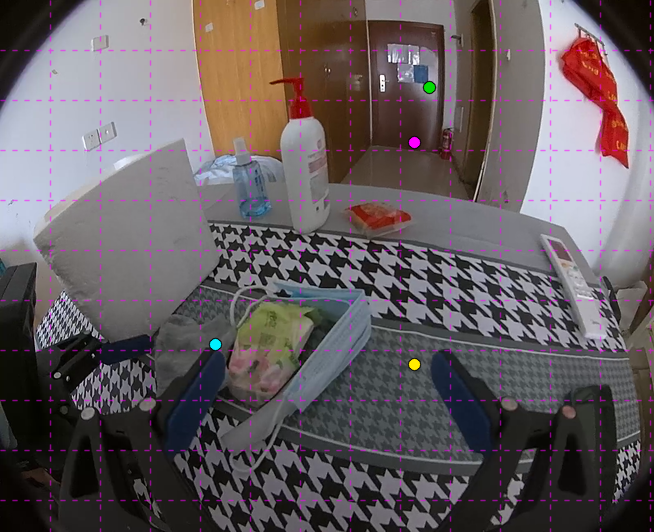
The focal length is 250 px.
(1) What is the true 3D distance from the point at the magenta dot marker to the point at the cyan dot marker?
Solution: around 150.4 inches
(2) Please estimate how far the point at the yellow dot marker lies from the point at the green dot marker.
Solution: around 148.1 inches
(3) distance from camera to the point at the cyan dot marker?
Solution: around 7.2 inches
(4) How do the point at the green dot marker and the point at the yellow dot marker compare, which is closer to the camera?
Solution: the point at the yellow dot marker
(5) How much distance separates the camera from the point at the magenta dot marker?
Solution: around 122.6 inches
